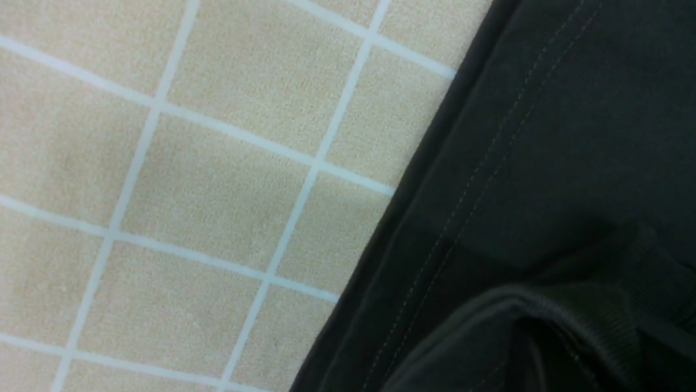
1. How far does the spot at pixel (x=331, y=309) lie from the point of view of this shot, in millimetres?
189 millimetres
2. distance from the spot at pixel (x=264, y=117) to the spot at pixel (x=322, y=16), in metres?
0.032 metres
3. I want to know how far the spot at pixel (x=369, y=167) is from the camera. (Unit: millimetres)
178 millimetres
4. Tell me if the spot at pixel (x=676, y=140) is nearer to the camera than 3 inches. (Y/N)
N
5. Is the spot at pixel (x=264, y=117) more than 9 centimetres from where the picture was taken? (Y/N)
Y
